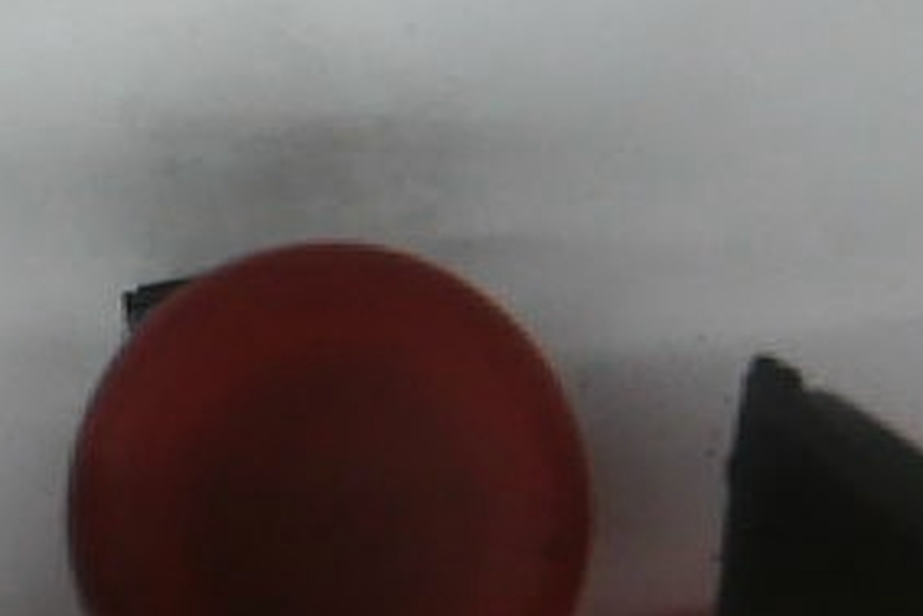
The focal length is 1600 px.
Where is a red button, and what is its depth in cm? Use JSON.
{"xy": [334, 506], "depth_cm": 11.8}
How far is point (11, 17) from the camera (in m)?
0.20
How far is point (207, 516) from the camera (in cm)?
11.7
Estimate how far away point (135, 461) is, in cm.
11.8
